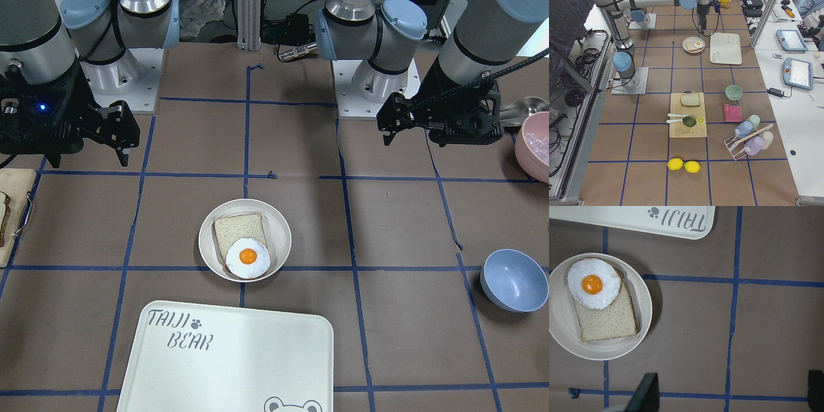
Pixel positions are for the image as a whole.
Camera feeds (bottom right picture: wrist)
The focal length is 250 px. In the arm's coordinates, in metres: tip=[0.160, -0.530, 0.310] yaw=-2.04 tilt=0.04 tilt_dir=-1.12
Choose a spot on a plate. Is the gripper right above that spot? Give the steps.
Plate: at (559, 325)
Spot straight below the gripper: (716, 305)
Error right in the image: about -0.293 m
Error up in the image: about -0.028 m
Image right, in the arm's axes = (cos(yaw), sin(yaw)) = (cos(-2.04), sin(-2.04)) = (-0.452, -0.892)
Image up, in the arm's axes = (-sin(yaw), cos(yaw)) = (0.892, -0.452)
Move = error right * image right + error up * image up = -0.293 * (-0.452, -0.892) + (-0.028) * (0.892, -0.452) = (0.107, 0.274) m
Target = tip + move = (0.160, -0.530) + (0.107, 0.274) = (0.267, -0.256) m
Distance to move = sqrt(0.107^2 + 0.274^2) = 0.294 m
Lined up (within 0.02 m)? 0.294 >= 0.02, so no
